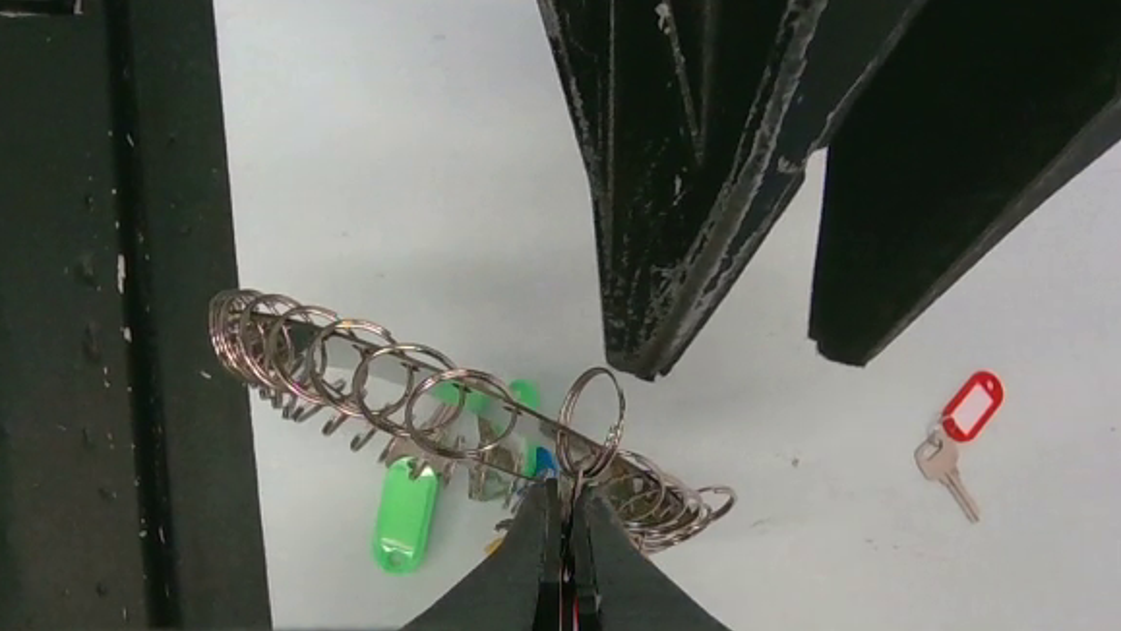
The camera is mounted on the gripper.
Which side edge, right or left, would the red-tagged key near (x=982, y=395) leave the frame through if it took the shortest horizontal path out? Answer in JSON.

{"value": "right"}

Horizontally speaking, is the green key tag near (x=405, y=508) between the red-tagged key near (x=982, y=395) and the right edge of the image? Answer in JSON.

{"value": "no"}

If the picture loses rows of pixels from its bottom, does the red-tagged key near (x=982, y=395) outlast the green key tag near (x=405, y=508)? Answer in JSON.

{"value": "yes"}

